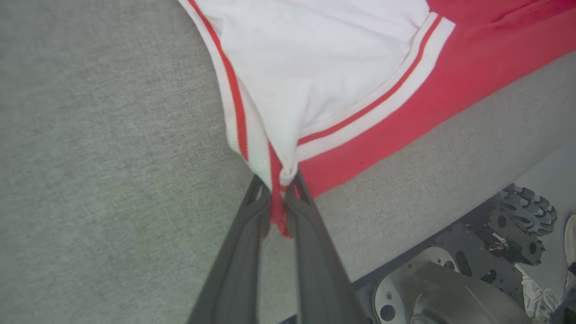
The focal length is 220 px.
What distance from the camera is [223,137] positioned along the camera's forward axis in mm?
135

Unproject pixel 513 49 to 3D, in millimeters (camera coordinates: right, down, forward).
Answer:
(195, -91, 178)

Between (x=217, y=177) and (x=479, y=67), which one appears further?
(x=479, y=67)

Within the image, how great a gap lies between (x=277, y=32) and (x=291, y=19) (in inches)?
0.51

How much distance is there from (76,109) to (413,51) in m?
0.221

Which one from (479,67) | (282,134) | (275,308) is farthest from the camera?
(479,67)

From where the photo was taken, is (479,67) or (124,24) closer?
(124,24)

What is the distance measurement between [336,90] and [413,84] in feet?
0.205

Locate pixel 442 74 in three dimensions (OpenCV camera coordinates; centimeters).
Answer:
(11.7, -6.1, 16.3)

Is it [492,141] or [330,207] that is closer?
[330,207]

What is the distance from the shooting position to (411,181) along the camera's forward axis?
6.43 inches

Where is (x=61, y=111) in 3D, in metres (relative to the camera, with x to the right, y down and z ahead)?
(-0.128, -0.024, 0.118)

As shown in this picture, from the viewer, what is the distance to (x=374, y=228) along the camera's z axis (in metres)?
0.157

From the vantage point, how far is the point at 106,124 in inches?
4.81

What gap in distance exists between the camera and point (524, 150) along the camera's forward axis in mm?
197

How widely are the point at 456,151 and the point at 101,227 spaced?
0.251 m

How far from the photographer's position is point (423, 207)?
16.8 cm

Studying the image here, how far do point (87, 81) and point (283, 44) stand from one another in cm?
11.7

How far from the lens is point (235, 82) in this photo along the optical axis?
0.127 meters

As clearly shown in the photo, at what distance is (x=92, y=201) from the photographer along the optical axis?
0.389ft

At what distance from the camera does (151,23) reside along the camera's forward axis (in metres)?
0.131

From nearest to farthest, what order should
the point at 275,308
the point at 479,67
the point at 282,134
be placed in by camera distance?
the point at 282,134 < the point at 275,308 < the point at 479,67

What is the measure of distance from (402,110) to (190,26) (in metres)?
0.152
